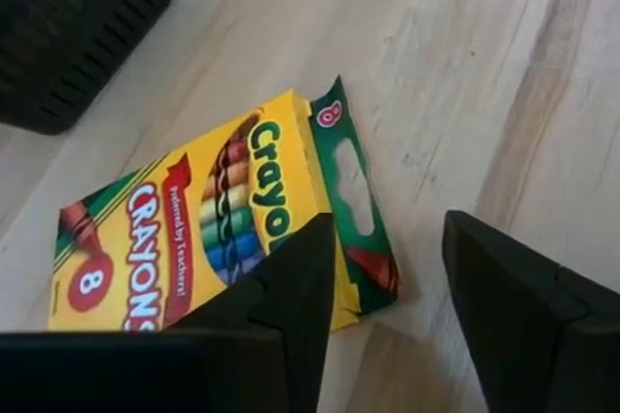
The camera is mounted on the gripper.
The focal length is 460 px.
**The black basket @ 22,77, relative to the gripper: left side or right side?**
left

**Could you work out how far sideways the hand must move to line up with the yellow cardboard crayon box @ 161,238?**
left 6.9 cm

**Distance from the jaw tips to the yellow cardboard crayon box @ 161,238 along the approach axis?**
2.2 cm

**What is the forward (approach-axis) distance from the jaw tips to the black basket @ 22,77?**
7.5 cm

**In the hand cam, gripper up or down to aim squarely at the black basket @ 22,77?**
up

